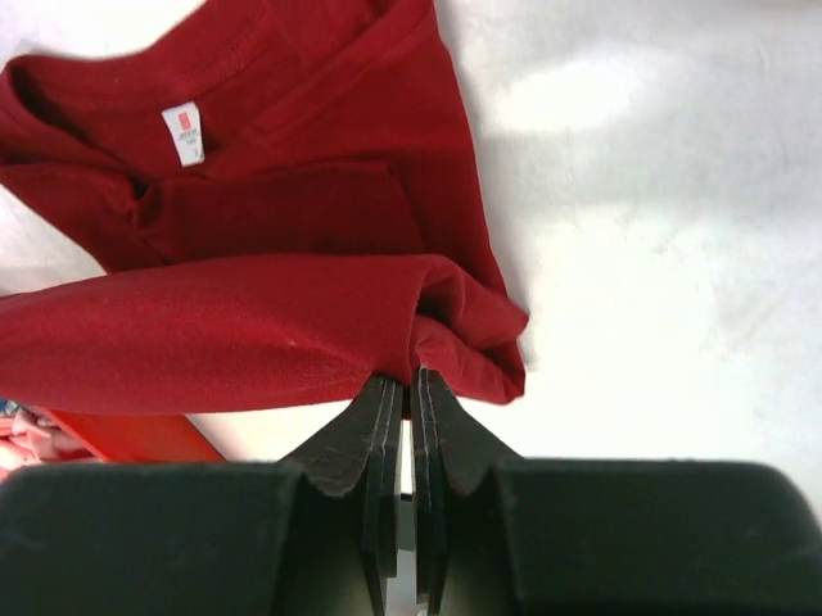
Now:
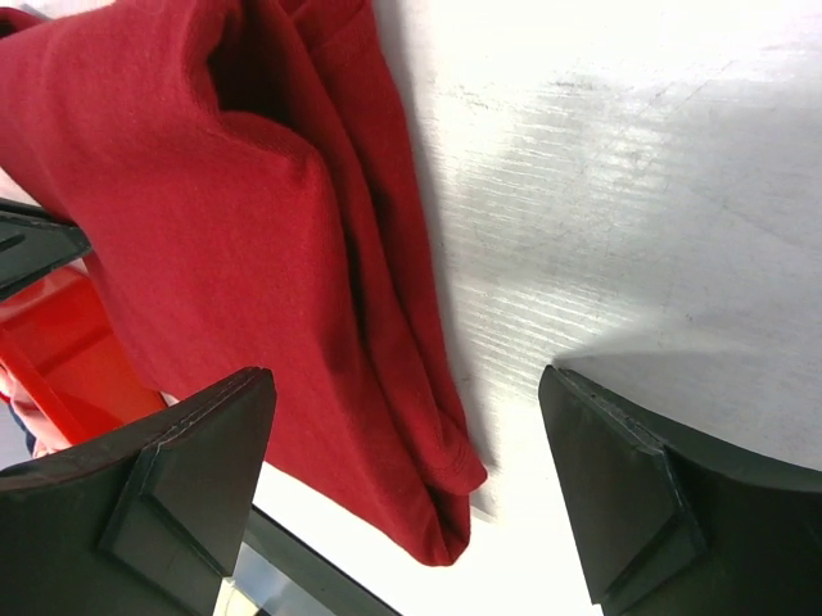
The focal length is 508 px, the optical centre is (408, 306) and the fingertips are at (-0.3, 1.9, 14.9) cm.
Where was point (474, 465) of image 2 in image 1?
[517, 314]
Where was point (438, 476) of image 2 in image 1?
[491, 338]
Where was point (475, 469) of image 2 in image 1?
[518, 316]
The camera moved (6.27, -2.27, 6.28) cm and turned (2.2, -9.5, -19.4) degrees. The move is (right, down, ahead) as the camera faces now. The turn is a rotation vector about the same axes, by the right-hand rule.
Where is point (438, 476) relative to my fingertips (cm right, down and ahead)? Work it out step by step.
Same point in image 1: (491, 338)
Lens distortion: small
With the camera's turn undone = (491, 338) rotated by (-2.2, 9.5, 19.4) degrees = (560, 400)
Shift in x = 560 − 438 = 122 px
Pixels from centre = 560 − 408 = 152 px
Depth = (focal length × move right − pixels from centre × move ahead) / shift = (508 × 6.27 − 152 × 6.28) / 122 = (3185.16 − 954.56) / 122 = 2230.6 / 122 = 18.3 cm
Right of the camera = (x − centre x) × depth / focal length = (438 − 408) × 18.3 / 508 = 1.1 cm
Down from the camera = (y − centre y) × depth / focal length = (476 − 306) × 18.3 / 508 = 6.1 cm
From the fingertips = (right, down, depth) − fingertips = (1.1, 6.1, 18.3) − (-0.3, 1.9, 14.9) = (1.4, 4.2, 3.4) cm
Would the fingertips close on that exact spot? no
